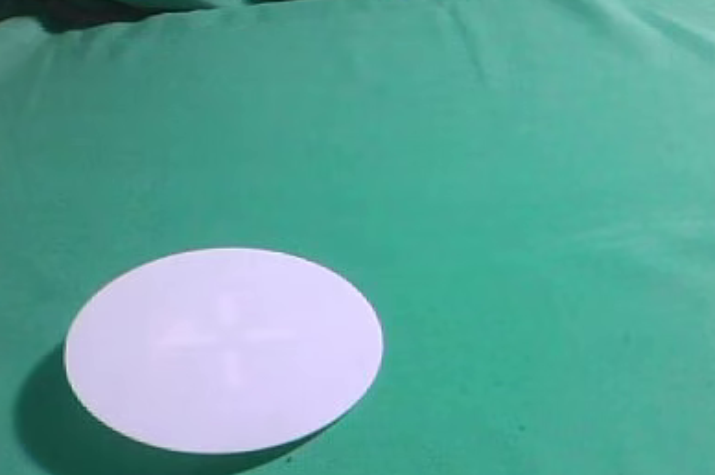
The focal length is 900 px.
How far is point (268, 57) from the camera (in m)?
0.587
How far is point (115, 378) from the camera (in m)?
0.328
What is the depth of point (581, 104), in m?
0.500
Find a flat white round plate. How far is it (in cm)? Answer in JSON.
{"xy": [223, 347], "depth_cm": 34.5}
